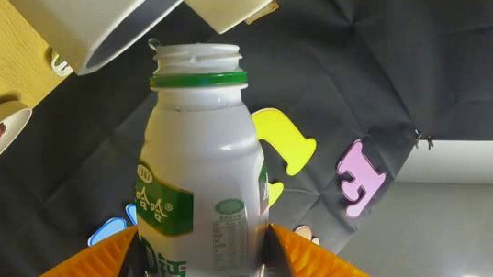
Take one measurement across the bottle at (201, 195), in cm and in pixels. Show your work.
Physical size ≈ 5.1 cm
Endpoints: (136, 195), (266, 195)
Size in pixels = 266 - 136 = 130 px
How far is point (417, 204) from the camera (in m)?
2.101
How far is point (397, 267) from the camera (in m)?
1.666
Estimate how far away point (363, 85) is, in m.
1.263
